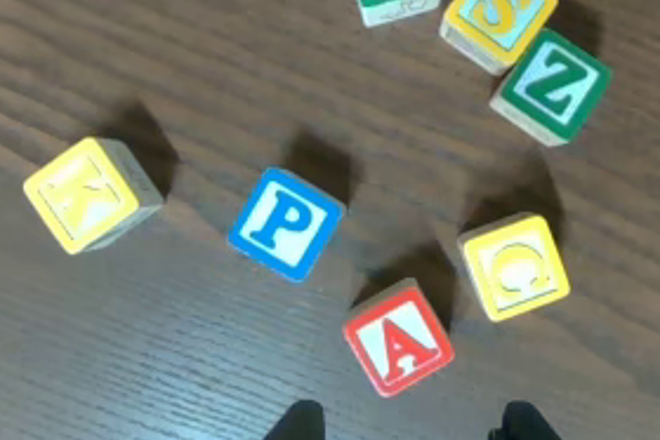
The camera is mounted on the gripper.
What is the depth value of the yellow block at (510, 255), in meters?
0.264 m

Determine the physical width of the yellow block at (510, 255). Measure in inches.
1.2 in

